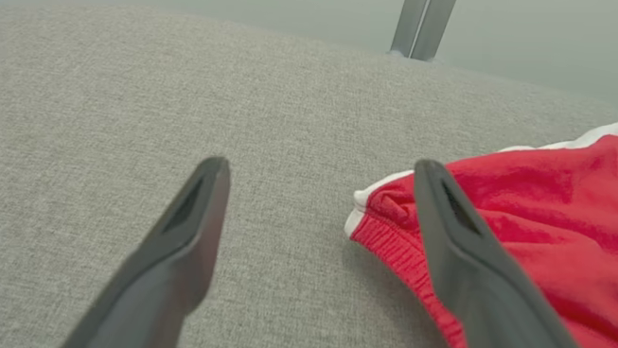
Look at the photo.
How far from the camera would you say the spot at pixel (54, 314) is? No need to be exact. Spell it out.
one hundred eighty-three millimetres

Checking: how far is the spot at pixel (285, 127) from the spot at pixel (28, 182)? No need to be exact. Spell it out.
one hundred forty-five millimetres

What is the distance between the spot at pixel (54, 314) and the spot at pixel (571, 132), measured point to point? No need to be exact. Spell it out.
three hundred fifty-five millimetres

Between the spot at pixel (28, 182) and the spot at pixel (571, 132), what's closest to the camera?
the spot at pixel (28, 182)

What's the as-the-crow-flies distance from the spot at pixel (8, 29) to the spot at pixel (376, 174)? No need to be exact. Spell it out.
three hundred eight millimetres

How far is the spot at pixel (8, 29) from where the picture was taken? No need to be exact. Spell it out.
three hundred forty-nine millimetres

